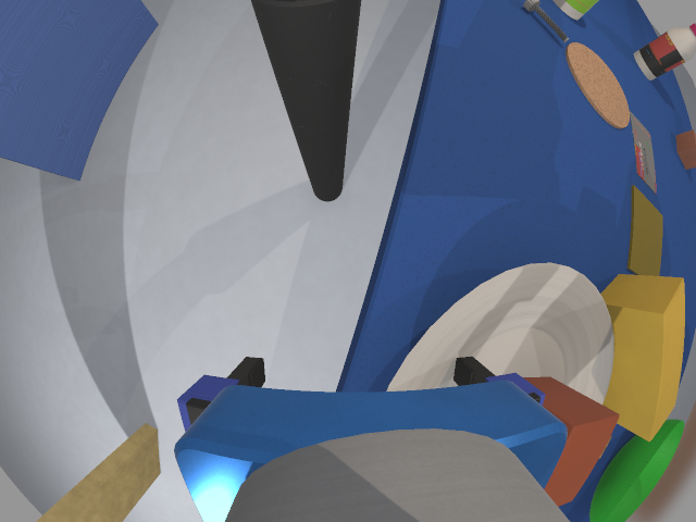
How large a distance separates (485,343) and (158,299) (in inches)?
38.69

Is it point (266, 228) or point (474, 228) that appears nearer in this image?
point (474, 228)

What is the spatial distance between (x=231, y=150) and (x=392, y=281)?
2.791ft

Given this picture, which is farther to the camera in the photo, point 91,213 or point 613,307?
point 91,213

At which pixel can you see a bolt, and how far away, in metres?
[530,10], 0.150 metres

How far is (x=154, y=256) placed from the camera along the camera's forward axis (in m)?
0.787

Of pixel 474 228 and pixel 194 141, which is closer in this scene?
pixel 474 228

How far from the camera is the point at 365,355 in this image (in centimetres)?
14.8

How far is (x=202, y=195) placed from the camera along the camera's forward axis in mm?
794

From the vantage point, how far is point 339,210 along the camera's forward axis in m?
0.813

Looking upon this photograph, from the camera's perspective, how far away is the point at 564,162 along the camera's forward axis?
0.154 m

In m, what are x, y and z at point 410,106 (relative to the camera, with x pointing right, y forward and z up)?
(0.213, 0.820, 0.529)

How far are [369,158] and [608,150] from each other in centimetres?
71.5

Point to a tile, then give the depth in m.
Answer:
[645,236], 0.156 m

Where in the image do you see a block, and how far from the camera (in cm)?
[633, 346], 11.5 cm

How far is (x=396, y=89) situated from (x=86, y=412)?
1995mm

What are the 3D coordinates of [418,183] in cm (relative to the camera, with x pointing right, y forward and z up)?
(4.0, 14.9, 4.4)

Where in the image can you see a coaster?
[597, 86]

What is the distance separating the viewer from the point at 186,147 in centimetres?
78.8

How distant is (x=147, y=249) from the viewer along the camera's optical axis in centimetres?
78.5

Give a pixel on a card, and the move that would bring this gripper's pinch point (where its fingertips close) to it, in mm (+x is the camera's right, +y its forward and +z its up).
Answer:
(638, 157), offset (304, 18, 172)

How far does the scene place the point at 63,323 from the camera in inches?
30.01
